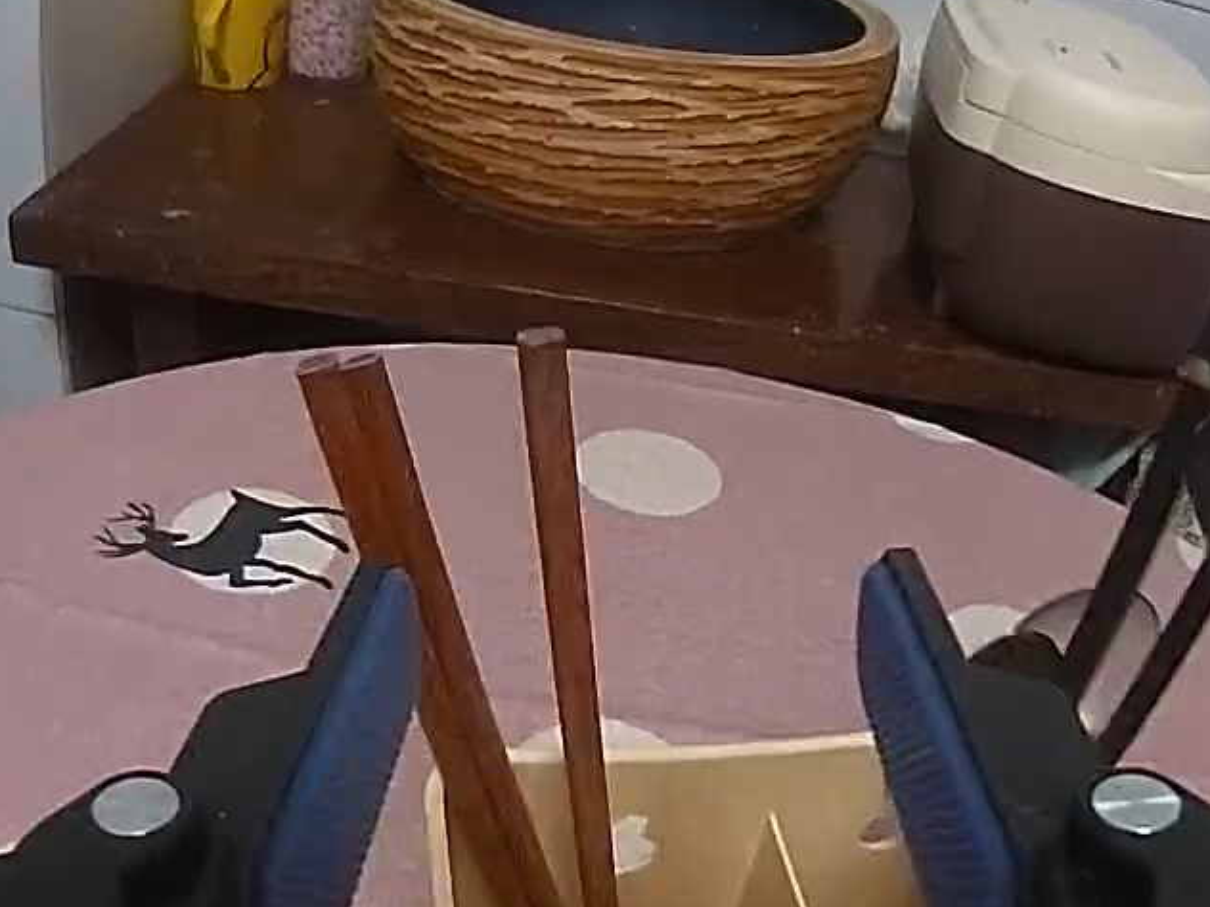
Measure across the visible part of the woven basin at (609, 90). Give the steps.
Actual size ≈ 33.3 cm
Opposite edges: (373, 48), (867, 134)
Apparent size = √((867 - 373)² + (134 - 48)²) = 501 px
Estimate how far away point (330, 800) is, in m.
0.088
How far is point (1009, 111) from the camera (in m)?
0.654
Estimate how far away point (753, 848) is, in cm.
22.9
